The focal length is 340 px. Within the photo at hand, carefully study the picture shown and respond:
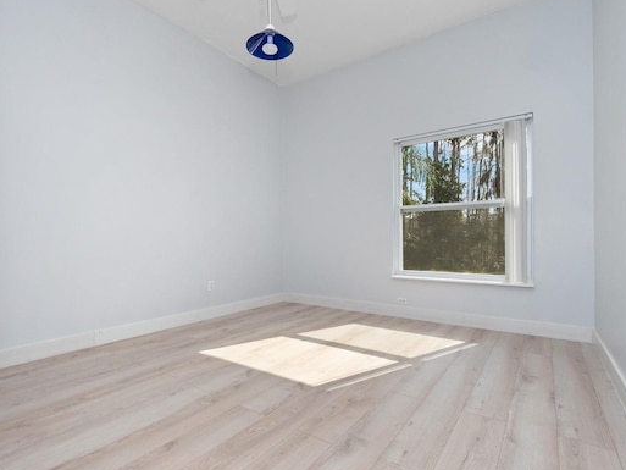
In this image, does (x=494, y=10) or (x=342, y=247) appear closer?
(x=494, y=10)

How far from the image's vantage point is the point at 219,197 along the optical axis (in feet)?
12.7

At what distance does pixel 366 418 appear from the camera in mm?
1658

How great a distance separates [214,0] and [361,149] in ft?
6.94

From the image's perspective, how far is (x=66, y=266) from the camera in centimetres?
260

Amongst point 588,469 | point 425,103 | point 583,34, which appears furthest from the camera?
point 425,103

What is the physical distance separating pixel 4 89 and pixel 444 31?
3874 millimetres

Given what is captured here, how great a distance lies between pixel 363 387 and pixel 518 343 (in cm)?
162

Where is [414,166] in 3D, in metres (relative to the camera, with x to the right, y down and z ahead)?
(1.14, -0.77, 3.87)

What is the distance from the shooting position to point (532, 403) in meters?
1.80

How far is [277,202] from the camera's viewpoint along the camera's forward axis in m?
4.72

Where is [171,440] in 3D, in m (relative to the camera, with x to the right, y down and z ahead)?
(-0.62, 0.90, 1.46)

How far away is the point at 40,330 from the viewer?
2.45m

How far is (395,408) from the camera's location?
5.76ft

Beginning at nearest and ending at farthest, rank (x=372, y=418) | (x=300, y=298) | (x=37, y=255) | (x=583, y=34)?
1. (x=372, y=418)
2. (x=37, y=255)
3. (x=583, y=34)
4. (x=300, y=298)

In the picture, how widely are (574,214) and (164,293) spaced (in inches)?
148

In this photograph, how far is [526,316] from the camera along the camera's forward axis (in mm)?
3081

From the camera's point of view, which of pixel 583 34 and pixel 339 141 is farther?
pixel 339 141

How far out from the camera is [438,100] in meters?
3.61

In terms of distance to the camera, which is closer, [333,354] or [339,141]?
[333,354]

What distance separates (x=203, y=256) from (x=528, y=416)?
310cm

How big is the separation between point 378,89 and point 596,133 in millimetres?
2150

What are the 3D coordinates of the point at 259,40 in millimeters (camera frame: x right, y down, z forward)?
(-330, -1179, 2081)
